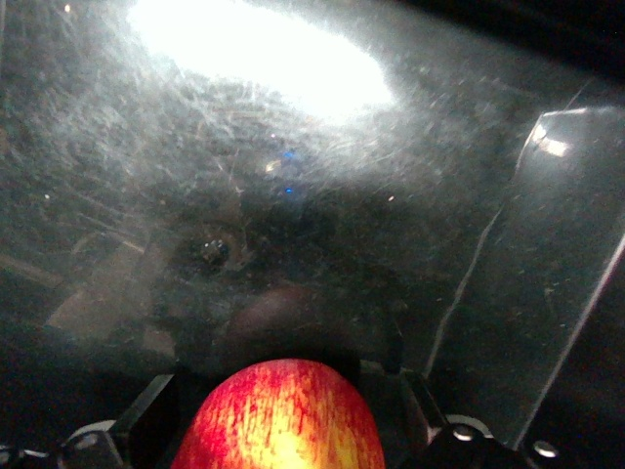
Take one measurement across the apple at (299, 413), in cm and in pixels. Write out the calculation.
Real span ≈ 6.0 cm
Opposite edges: (197, 413), (370, 413)
Span in pixels = 370 - 197 = 173 px
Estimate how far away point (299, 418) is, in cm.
11.7
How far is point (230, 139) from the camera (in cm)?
13.0
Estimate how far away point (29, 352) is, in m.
0.149
